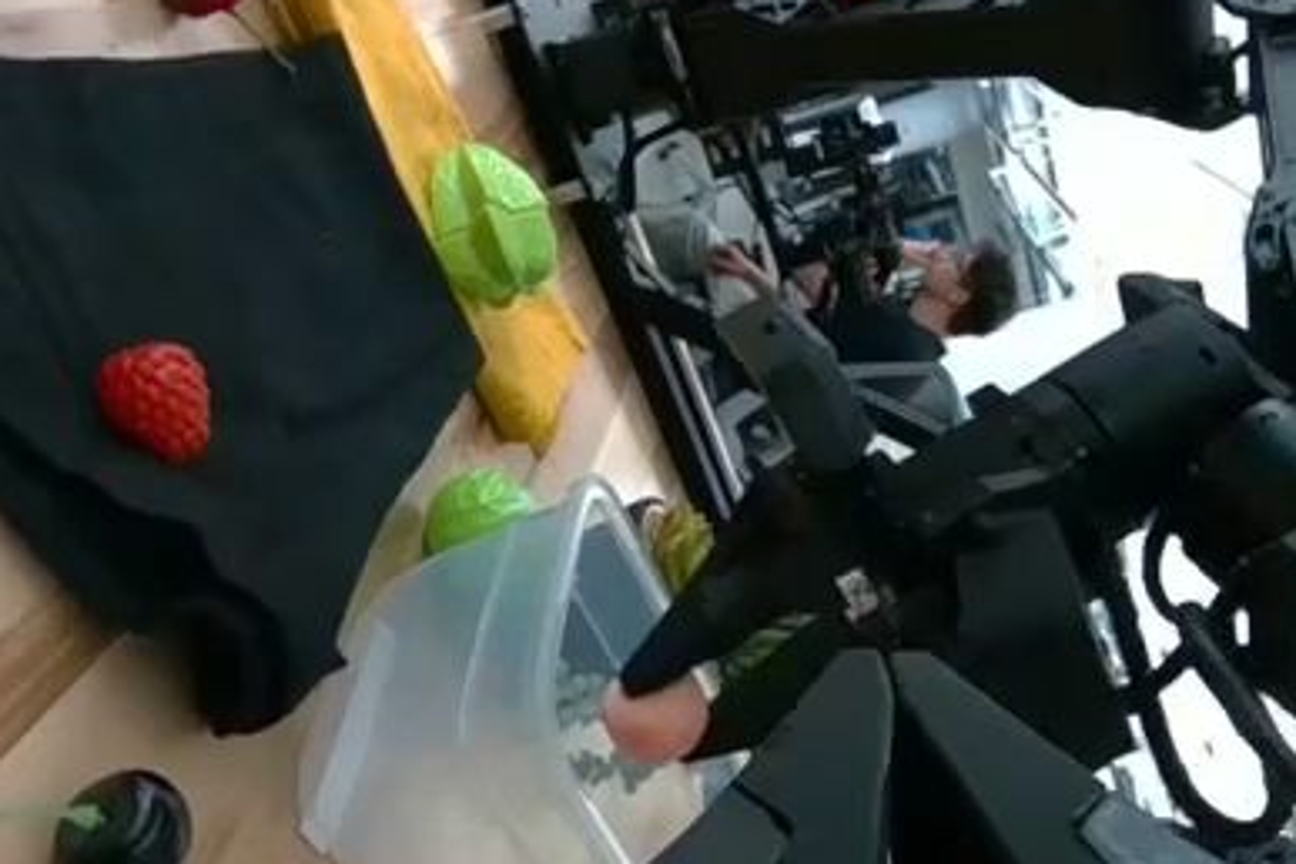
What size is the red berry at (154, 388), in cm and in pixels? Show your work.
Actual size ~ 2.7 cm
Edges: (154, 343), (154, 453)
Size in the image = 453 - 343 = 110 px
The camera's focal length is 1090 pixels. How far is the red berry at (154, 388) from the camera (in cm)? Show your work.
Depth = focal length * actual size / size in the image = 1090 * 2.7 / 110 = 26.8 cm
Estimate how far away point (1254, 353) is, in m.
0.354
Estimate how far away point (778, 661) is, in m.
0.307
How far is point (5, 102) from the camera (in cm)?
25.1
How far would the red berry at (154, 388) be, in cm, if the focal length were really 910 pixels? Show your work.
Depth = focal length * actual size / size in the image = 910 * 2.7 / 110 = 22.3 cm
